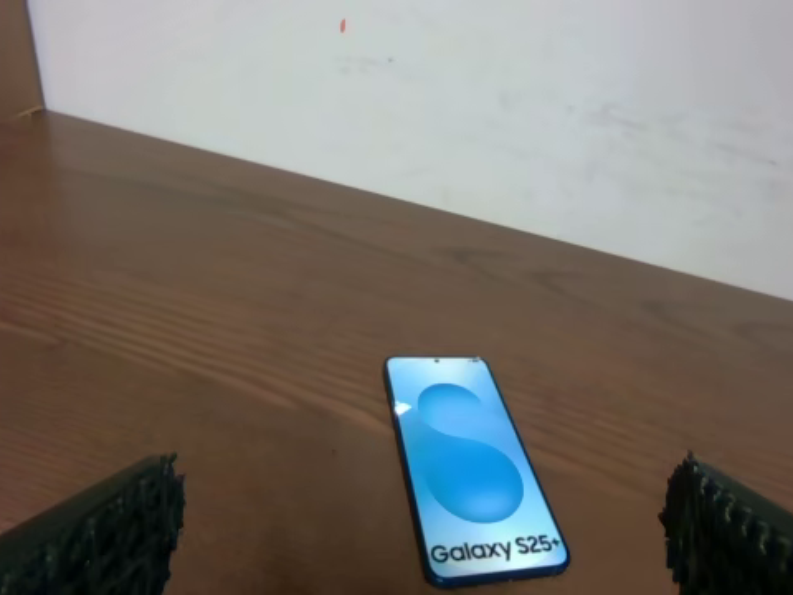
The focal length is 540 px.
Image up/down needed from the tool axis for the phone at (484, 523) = down
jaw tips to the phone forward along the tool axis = 0.12m
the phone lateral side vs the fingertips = right
